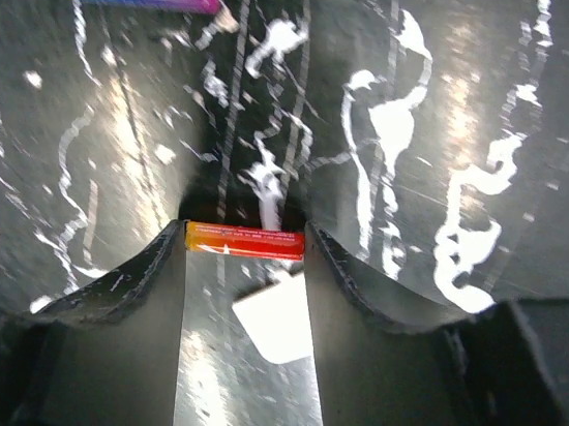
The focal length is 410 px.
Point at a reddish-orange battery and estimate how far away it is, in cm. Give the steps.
Location: (247, 242)
Endpoints: (243, 256), (246, 228)
Span in the image = sqrt((246 - 243)**2 + (256 - 228)**2) = 28 px
Actual span ~ 1.0 cm
Distance = focal length * actual span / span in the image = 410 * 1.0 / 28 = 14.6 cm
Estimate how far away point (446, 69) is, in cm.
13.3
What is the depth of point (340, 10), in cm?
12.6
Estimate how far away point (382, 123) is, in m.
0.139
